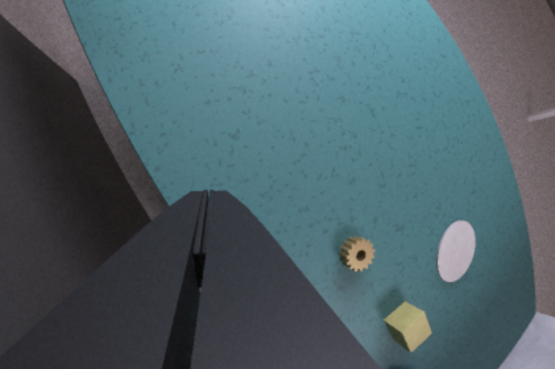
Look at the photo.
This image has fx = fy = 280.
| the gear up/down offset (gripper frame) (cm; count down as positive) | +15.3 |
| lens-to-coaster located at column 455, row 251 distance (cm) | 33.1 |
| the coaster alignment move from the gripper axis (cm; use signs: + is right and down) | [+36.4, +20.6] |
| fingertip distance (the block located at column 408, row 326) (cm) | 35.3 |
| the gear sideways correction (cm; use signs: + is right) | +14.9 |
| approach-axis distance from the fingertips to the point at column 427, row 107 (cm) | 25.1 |
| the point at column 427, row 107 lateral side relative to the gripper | right |
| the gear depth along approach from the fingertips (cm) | 13.7 |
